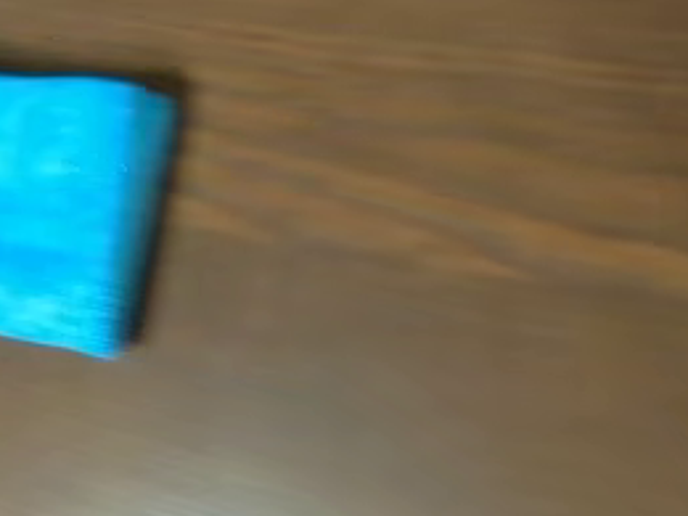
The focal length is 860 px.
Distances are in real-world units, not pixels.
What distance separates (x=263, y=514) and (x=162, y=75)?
192 millimetres

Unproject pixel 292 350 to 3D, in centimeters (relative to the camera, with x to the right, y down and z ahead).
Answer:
(-2.1, 3.7, 33.7)

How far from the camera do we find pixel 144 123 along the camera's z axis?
1.123 feet

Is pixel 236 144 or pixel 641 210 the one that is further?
pixel 236 144

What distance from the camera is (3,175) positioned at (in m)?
0.341

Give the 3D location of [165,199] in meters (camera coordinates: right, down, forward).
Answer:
(-0.076, -0.024, 0.364)

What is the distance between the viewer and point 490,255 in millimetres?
329

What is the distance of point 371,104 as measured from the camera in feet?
1.159

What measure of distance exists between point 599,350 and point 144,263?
0.185m

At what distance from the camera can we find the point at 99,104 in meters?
0.337

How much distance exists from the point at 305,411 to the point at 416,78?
5.51 inches

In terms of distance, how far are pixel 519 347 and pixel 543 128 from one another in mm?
85

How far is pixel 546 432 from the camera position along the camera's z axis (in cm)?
31.0

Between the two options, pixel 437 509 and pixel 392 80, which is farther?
pixel 392 80

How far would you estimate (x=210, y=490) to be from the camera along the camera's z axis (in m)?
0.332

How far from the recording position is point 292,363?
0.336 m

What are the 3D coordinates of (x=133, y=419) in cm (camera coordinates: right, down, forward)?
(-8.6, 6.6, 34.5)

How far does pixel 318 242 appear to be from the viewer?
0.345m

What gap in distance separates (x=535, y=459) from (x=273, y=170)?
0.504ft

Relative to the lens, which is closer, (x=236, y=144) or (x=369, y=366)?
(x=369, y=366)

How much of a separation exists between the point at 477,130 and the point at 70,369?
19.4 cm
